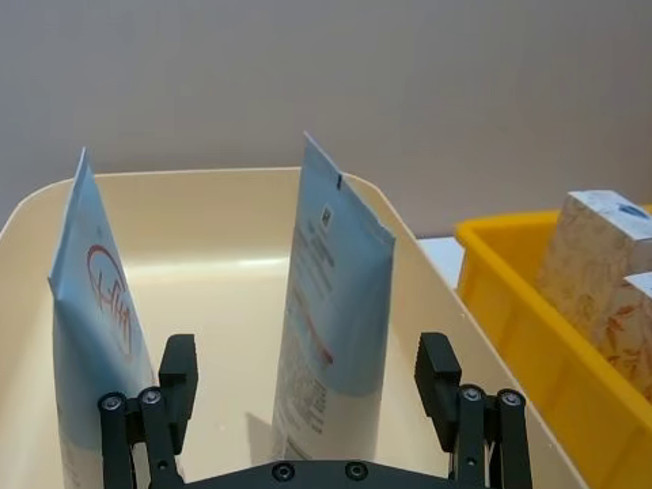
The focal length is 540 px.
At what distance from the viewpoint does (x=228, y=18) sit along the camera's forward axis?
351mm

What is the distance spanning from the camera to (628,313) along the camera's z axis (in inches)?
10.62

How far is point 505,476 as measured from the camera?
13.9 cm

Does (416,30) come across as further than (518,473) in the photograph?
Yes

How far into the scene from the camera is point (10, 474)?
0.831 feet

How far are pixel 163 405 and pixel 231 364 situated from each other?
190 millimetres

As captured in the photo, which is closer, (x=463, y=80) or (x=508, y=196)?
(x=463, y=80)

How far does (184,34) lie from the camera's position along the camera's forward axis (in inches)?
13.74

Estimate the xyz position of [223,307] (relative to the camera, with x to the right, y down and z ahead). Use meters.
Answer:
(-0.075, 0.046, 0.383)

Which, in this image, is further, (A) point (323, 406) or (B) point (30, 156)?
(B) point (30, 156)

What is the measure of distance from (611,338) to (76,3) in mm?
363

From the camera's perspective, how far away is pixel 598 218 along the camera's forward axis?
321 millimetres

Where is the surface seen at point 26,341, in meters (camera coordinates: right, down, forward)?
(-0.183, 0.059, 0.313)

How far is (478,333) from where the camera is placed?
0.854 feet

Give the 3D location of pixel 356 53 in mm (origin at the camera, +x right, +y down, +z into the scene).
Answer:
(21, -137, 387)

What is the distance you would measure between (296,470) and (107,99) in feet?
1.033

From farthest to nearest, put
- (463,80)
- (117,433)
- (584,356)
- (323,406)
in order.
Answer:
(463,80) → (584,356) → (323,406) → (117,433)

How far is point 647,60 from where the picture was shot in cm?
45.6

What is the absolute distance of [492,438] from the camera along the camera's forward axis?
0.500 ft

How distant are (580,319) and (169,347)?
267mm

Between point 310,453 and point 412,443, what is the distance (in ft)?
0.378

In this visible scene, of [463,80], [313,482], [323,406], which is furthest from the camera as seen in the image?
[463,80]

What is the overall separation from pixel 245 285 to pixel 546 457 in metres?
0.249
